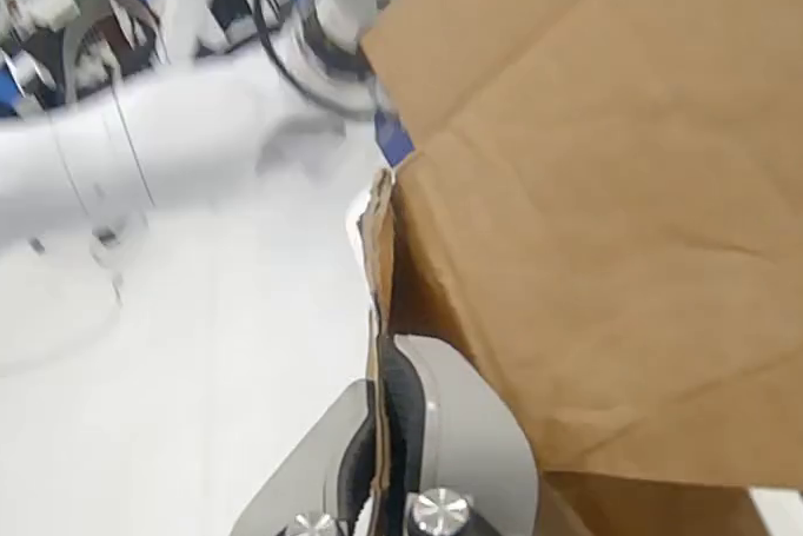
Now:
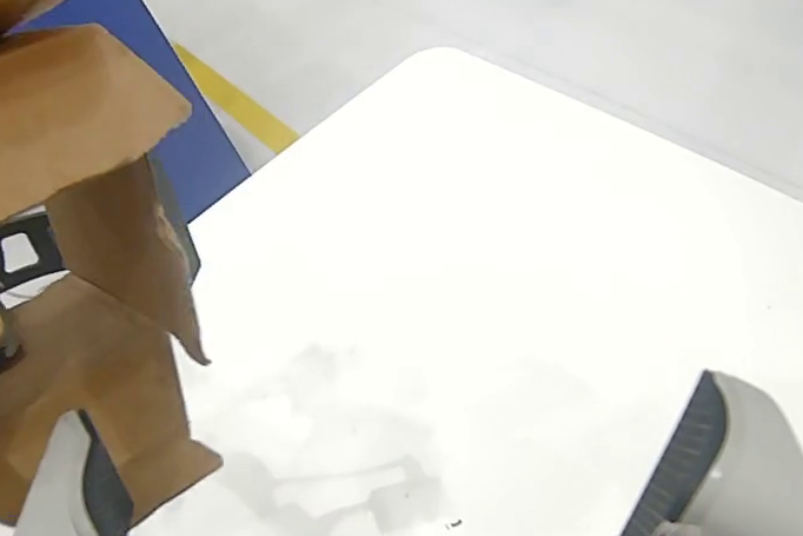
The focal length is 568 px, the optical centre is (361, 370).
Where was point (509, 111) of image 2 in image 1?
out of view
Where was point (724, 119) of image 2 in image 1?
out of view
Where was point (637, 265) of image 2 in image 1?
out of view
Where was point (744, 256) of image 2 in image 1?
out of view
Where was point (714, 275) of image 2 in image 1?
out of view
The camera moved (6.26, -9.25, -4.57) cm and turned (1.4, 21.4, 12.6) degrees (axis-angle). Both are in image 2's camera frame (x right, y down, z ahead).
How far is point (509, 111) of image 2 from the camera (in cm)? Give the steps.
Same point in image 1: out of view, so can't triangulate
Depth by eye ≈ 61.5 cm
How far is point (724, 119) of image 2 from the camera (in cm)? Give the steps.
Same point in image 1: out of view, so can't triangulate
Depth by eye ≈ 137.3 cm
